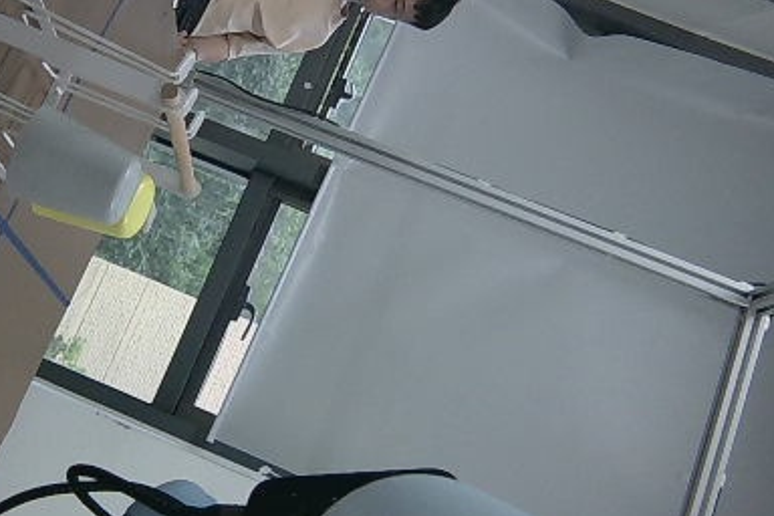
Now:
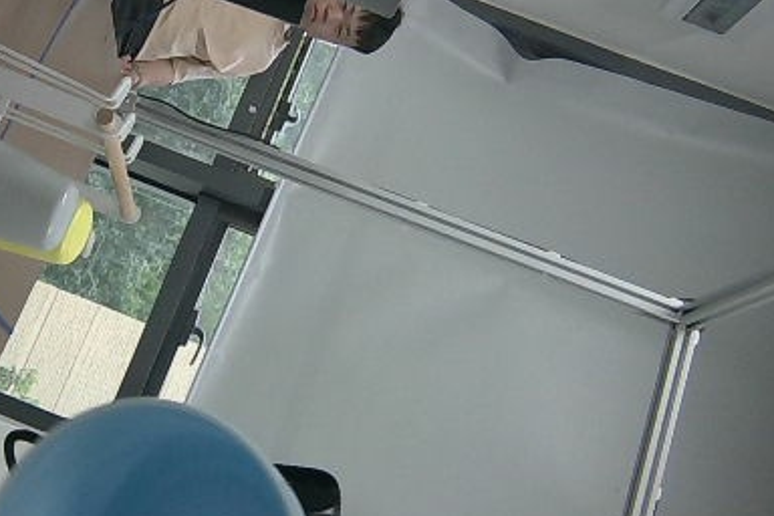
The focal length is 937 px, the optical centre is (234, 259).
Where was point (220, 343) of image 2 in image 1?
[272, 320]
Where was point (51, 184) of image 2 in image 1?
[114, 158]
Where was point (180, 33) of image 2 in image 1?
[236, 8]
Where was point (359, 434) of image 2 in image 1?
[411, 414]
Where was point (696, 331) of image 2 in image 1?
[766, 316]
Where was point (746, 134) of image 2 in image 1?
out of view
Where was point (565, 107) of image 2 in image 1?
[630, 85]
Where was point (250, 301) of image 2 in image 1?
[304, 278]
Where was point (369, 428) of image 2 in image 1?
[422, 408]
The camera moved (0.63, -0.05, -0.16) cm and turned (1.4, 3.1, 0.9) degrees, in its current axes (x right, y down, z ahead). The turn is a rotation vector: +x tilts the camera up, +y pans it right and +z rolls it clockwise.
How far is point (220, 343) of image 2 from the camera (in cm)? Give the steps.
Match in image 1: (272, 320)
Lens distortion: small
Corrected for the turn = (272, 320) rotated by (-1.4, -3.1, -0.9) degrees = (222, 343)
Disparity in x = 222 - 220 = 2 px, too small to triangulate
Depth ≈ 270.6 cm
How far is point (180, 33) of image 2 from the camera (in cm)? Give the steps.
Match in image 1: (236, 8)
Lens distortion: small
Corrected for the turn = (236, 8) rotated by (-1.4, -3.1, -0.9) degrees = (182, 32)
Disparity in x = 182 - 180 = 2 px, too small to triangulate
Depth ≈ 248.1 cm
